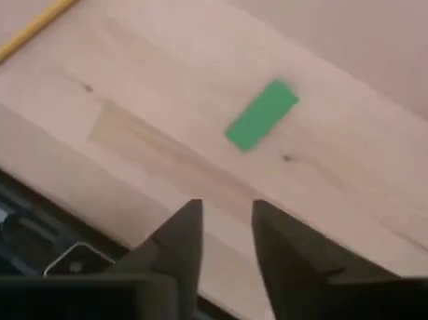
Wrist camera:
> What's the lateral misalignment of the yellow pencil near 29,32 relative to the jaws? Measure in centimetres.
13.3 cm to the left.
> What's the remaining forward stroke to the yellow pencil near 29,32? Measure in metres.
0.129 m.
